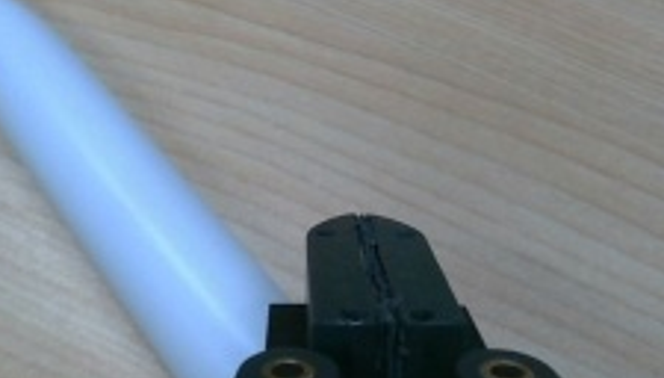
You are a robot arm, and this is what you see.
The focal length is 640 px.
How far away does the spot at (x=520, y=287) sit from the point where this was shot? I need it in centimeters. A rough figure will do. 14 centimeters
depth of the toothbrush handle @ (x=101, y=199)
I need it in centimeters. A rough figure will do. 13 centimeters
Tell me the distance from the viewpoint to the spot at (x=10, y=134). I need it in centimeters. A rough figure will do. 15 centimeters
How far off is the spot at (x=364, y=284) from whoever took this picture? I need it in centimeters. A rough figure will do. 9 centimeters
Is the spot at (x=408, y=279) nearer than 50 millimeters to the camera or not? no
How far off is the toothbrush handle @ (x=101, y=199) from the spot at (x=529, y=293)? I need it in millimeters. 92 millimeters
